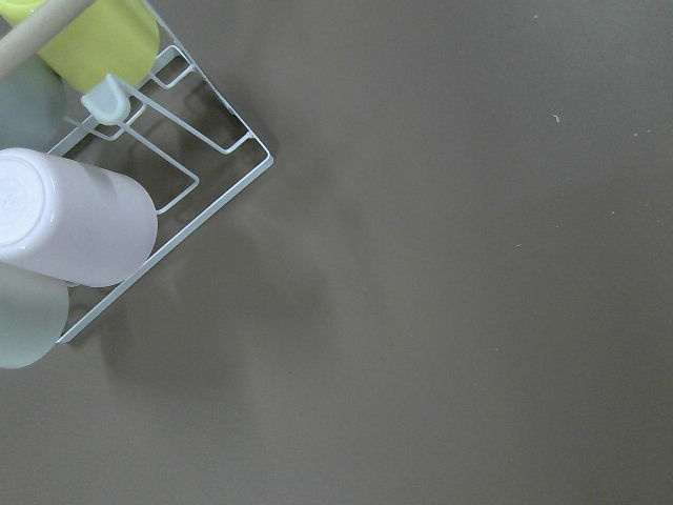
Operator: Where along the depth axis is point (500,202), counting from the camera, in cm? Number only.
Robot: 37.9
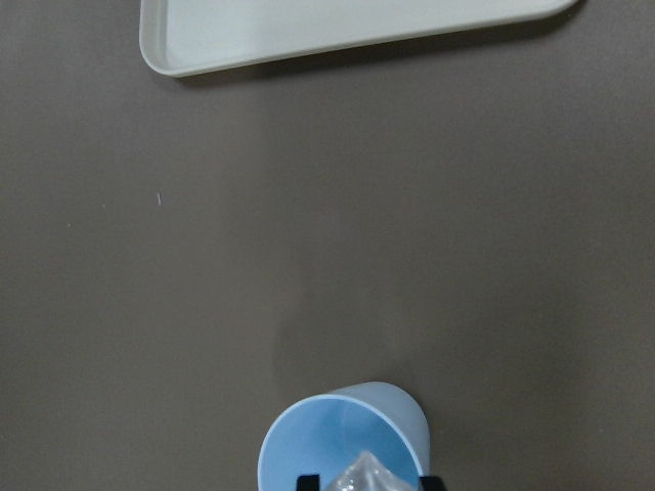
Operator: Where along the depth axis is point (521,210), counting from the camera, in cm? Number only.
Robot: 26.5
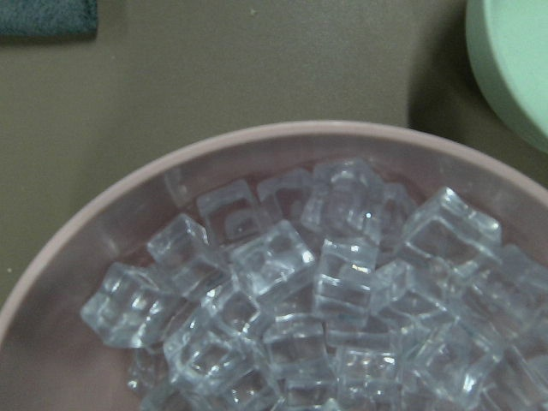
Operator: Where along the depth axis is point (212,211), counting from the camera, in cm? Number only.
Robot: 13.9
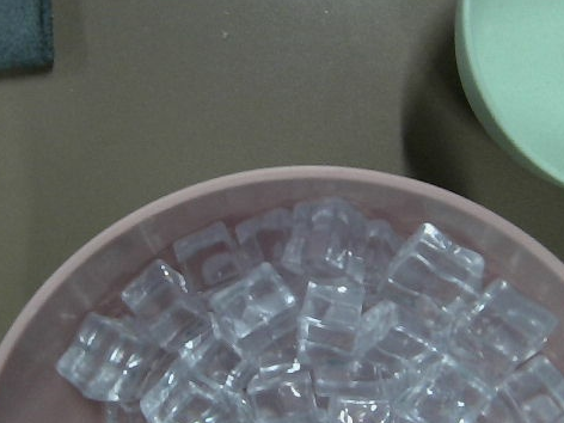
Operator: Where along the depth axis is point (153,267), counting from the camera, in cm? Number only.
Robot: 18.4
